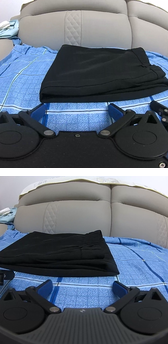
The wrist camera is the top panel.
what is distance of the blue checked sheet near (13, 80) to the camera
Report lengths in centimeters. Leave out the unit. 21.1
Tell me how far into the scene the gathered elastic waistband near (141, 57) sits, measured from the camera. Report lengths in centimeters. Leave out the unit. 26.8
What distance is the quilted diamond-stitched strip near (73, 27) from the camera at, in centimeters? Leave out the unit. 42.0
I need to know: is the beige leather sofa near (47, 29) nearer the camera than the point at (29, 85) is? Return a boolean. false
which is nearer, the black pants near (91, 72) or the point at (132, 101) point at (132, 101)
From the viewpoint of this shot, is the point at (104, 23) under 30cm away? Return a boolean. false
